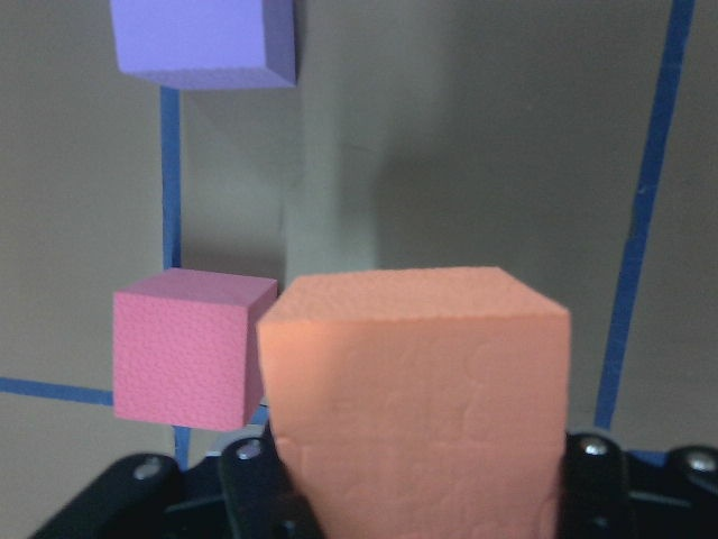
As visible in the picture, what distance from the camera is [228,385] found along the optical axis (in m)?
0.23

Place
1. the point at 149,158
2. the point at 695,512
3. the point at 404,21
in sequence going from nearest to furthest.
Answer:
the point at 695,512
the point at 404,21
the point at 149,158

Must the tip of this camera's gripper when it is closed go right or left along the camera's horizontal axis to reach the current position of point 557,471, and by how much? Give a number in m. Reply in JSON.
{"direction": "right", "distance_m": 0.026}

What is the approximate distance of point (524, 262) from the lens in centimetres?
27.0

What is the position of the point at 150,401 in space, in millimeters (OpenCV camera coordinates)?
(-98, 60, 236)

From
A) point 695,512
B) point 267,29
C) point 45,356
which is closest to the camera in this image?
point 695,512

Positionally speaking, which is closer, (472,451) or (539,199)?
(472,451)

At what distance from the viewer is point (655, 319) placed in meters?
0.27

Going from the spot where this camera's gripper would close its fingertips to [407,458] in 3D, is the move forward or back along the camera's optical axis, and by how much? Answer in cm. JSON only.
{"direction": "back", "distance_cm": 5.4}

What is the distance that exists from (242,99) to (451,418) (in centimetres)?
21.1

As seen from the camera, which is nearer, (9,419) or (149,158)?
(149,158)

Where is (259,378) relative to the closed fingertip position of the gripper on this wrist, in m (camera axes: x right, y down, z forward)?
(-0.064, 0.015, 0.095)

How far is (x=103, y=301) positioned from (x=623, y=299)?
0.920ft

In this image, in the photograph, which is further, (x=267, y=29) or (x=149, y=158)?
(x=149, y=158)

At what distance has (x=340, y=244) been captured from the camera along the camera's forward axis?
275mm

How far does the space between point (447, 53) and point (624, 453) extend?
0.665 ft

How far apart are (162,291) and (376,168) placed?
11.8 cm

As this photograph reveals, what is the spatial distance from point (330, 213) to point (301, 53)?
7.9 cm

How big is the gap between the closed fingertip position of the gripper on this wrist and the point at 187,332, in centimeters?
11.4

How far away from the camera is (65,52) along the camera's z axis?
264 millimetres

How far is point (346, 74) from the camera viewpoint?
0.841 ft

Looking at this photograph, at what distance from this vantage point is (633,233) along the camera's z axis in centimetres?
26.3

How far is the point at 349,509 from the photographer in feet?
0.36

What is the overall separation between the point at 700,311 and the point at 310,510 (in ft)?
0.85

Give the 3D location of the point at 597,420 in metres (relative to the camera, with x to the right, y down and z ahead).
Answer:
(0.126, 0.084, 0.287)

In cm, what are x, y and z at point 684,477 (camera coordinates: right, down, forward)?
(5.8, 3.9, 9.6)

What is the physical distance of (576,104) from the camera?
251mm
